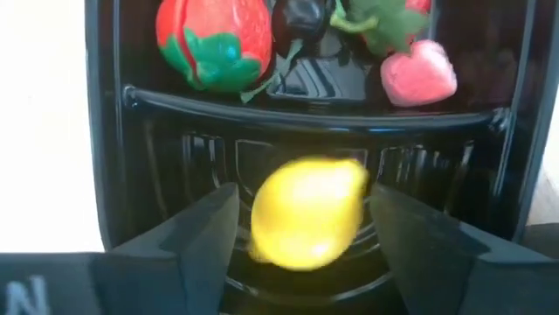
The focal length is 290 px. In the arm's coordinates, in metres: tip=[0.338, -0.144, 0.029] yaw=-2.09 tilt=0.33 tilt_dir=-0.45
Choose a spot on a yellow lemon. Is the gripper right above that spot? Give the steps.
Yellow lemon: pixel (307, 222)
Where the gripper would land: (307, 206)
Error right in the picture ≈ 0.000 m
Error up in the picture ≈ -0.006 m
Picture right, in the arm's axes = (cos(yaw), sin(yaw)) = (cos(-2.09), sin(-2.09)) = (-0.496, -0.868)
Picture up, in the arm's axes = (-sin(yaw), cos(yaw)) = (0.868, -0.496)
Move = error right × picture right + error up × picture up = 0.000 × (-0.496, -0.868) + (-0.006) × (0.868, -0.496) = (-0.005, 0.003) m
Target = tip + move = (0.338, -0.144) + (-0.005, 0.003) = (0.333, -0.141) m
Distance to move = √((-0.005)² + 0.003²) = 0.006 m
Lined up (within 0.02 m)? 0.006 < 0.02, so yes
